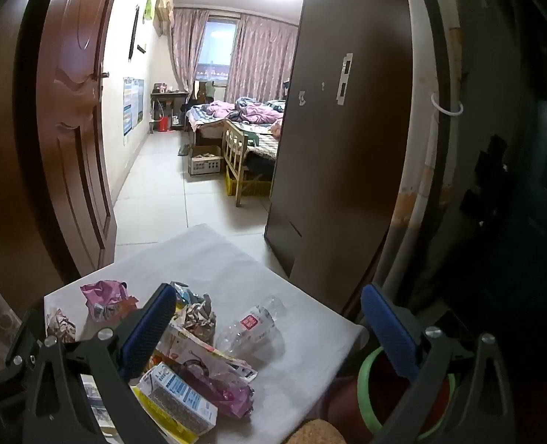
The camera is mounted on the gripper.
Q1. Distance from the table located at (204, 255) to the bottle located at (252, 325)?
(A) 0.263m
(B) 2.791m
(C) 1.270m
(D) 0.578m
A1. (A) 0.263m

Q2. What's farther from the viewpoint: the spot at pixel (273, 141) or the spot at pixel (74, 214)?
(A) the spot at pixel (74, 214)
(B) the spot at pixel (273, 141)
A2. (B) the spot at pixel (273, 141)

Q3. In this picture, how far from the camera is the spot at pixel (140, 109)?
(A) 3.280m
(B) 2.270m
A3. (B) 2.270m

Q4. Compare the dark wardrobe located at (341, 155) with the bottle located at (252, 325): which one is closer to the camera?
(A) the bottle
(B) the dark wardrobe
A4. (A) the bottle

Q5. Which of the spot at pixel (275, 264) and the table located at (204, 255) is at the front, depth-wise?
(A) the spot at pixel (275, 264)
(B) the table located at (204, 255)
A5. (B) the table located at (204, 255)

